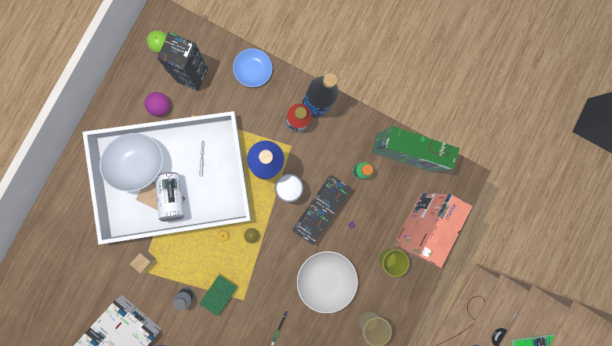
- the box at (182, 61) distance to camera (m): 1.01
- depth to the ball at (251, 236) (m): 1.20
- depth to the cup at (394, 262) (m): 1.28
